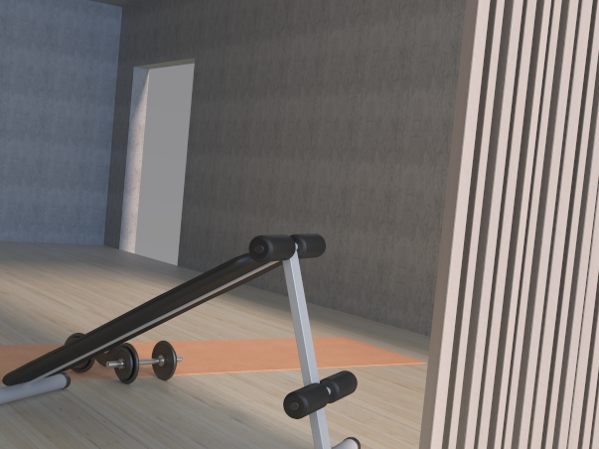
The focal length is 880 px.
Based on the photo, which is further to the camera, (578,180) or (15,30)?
(15,30)

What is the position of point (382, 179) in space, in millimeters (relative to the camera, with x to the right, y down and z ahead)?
(587, -318, 6266)

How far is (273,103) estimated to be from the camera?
7.46 metres

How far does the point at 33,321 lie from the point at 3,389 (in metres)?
1.81

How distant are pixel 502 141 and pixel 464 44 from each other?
15 centimetres

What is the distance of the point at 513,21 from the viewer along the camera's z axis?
123 cm

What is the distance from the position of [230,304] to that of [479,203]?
5252mm

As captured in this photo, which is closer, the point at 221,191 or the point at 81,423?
the point at 81,423

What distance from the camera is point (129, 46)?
32.6 ft

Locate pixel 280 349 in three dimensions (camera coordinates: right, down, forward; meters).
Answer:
(-0.10, 0.69, 4.84)

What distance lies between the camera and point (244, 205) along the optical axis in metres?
7.75

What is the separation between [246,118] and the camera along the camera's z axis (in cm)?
780

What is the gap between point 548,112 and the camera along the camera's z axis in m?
1.29

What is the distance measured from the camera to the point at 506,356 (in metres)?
1.29

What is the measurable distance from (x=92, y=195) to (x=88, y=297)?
4.28 m

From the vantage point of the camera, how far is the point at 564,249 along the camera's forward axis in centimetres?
136

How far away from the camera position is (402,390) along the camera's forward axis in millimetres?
4119

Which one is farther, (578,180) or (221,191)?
(221,191)

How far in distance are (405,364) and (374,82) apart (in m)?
2.40

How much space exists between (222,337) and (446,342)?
3.90 meters

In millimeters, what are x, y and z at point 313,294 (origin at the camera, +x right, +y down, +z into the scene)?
(107, 546, 6864)

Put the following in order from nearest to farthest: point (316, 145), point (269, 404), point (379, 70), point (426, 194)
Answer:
1. point (269, 404)
2. point (426, 194)
3. point (379, 70)
4. point (316, 145)

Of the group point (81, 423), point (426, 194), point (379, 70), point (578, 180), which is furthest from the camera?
point (379, 70)
